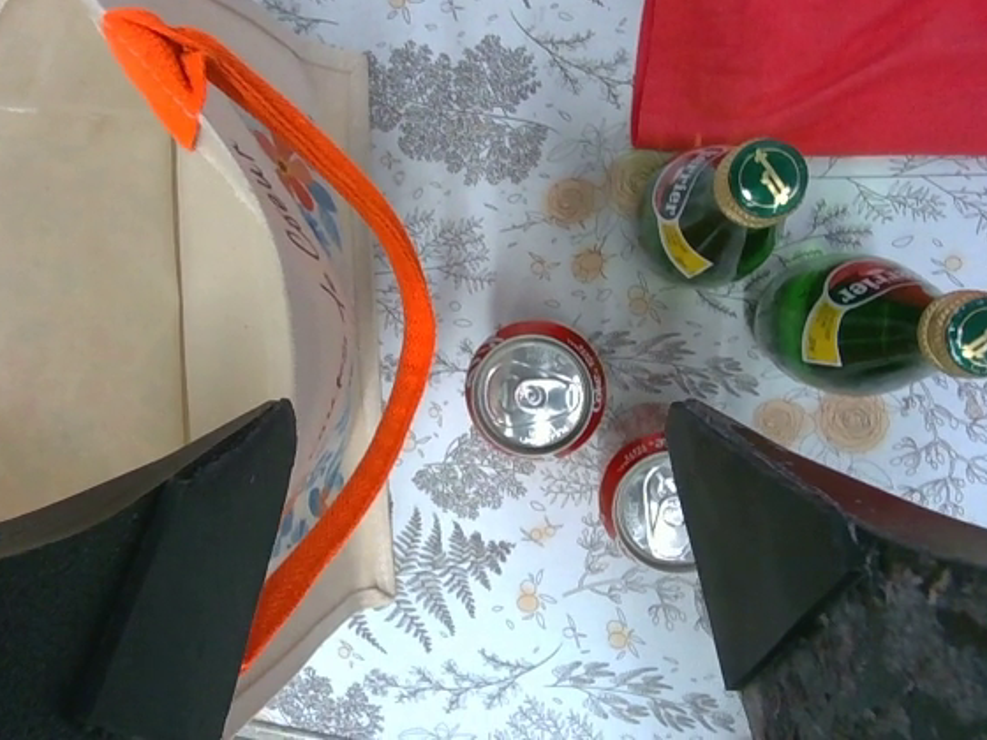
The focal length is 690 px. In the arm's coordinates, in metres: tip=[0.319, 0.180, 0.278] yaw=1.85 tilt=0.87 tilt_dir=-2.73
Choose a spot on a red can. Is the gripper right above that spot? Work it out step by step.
Red can: at (534, 377)
Spot straight below the gripper: (538, 362)
Error right in the picture ≈ -0.002 m
Error up in the picture ≈ -0.007 m
Picture right, in the arm's axes = (cos(yaw), sin(yaw)) = (cos(1.85), sin(1.85)) = (-0.276, 0.961)
Picture up, in the arm's axes = (-sin(yaw), cos(yaw)) = (-0.961, -0.276)
Move = error right × picture right + error up × picture up = -0.002 × (-0.276, 0.961) + (-0.007) × (-0.961, -0.276) = (0.007, 0.000) m
Goal = tip + move = (0.319, 0.180) + (0.007, 0.000) = (0.326, 0.180) m
Length of the move = √(0.007² + 0.000²) = 0.007 m
Lined up (within 0.02 m)? 0.007 < 0.02, so yes
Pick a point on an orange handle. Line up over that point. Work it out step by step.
Orange handle: at (170, 62)
Spot straight below the gripper: (538, 362)
Error right in the picture ≈ -0.091 m
Error up in the picture ≈ 0.090 m
Picture right, in the arm's axes = (cos(yaw), sin(yaw)) = (cos(1.85), sin(1.85)) = (-0.276, 0.961)
Picture up, in the arm's axes = (-sin(yaw), cos(yaw)) = (-0.961, -0.276)
Move = error right × picture right + error up × picture up = -0.091 × (-0.276, 0.961) + 0.090 × (-0.961, -0.276) = (-0.061, -0.112) m
Goal = tip + move = (0.319, 0.180) + (-0.061, -0.112) = (0.258, 0.068) m
Length of the move = √((-0.061)² + (-0.112)²) = 0.128 m
Lined up before moving (within 0.02 m)? 0.128 ≥ 0.02, so no
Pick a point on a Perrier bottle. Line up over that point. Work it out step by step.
Perrier bottle: at (852, 325)
Spot straight below the gripper: (538, 362)
Error right in the picture ≈ 0.126 m
Error up in the picture ≈ 0.017 m
Picture right, in the arm's axes = (cos(yaw), sin(yaw)) = (cos(1.85), sin(1.85)) = (-0.276, 0.961)
Picture up, in the arm's axes = (-sin(yaw), cos(yaw)) = (-0.961, -0.276)
Move = error right × picture right + error up × picture up = 0.126 × (-0.276, 0.961) + 0.017 × (-0.961, -0.276) = (-0.051, 0.116) m
Goal = tip + move = (0.319, 0.180) + (-0.051, 0.116) = (0.268, 0.296) m
Length of the move = √((-0.051)² + 0.116²) = 0.127 m
Lined up before moving (within 0.02 m)? 0.127 ≥ 0.02, so no
